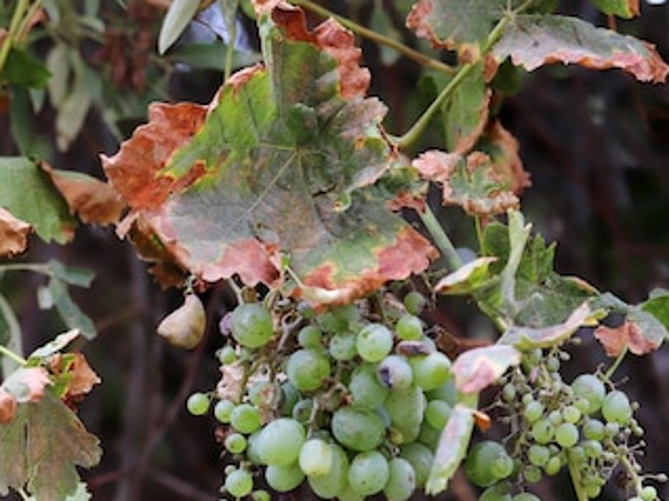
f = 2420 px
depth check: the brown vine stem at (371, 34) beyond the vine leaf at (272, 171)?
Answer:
yep
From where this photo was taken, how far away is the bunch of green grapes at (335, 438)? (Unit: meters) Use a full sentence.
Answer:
Looking through the camera, the bunch of green grapes at (335, 438) is about 0.855 m away.
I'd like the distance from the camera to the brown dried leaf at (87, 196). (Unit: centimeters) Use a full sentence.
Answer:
The brown dried leaf at (87, 196) has a depth from the camera of 103.6 cm.
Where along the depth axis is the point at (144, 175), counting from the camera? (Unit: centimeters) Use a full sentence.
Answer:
The depth of the point at (144, 175) is 88.6 cm.
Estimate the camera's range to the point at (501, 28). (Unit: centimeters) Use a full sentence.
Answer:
In camera coordinates, the point at (501, 28) has a depth of 94.0 cm.
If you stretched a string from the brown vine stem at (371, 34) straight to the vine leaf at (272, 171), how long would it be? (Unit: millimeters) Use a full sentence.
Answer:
The real-world distance between the brown vine stem at (371, 34) and the vine leaf at (272, 171) is approximately 190 mm.
